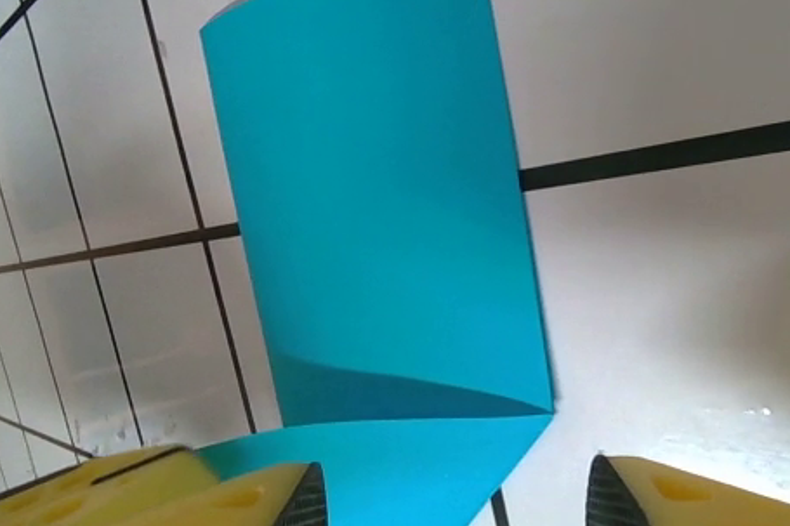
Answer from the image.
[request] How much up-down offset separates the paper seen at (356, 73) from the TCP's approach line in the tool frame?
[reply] Up by 3.9 cm.
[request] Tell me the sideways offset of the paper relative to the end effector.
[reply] Left by 2.1 cm.
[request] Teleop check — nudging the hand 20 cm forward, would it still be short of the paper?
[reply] No.
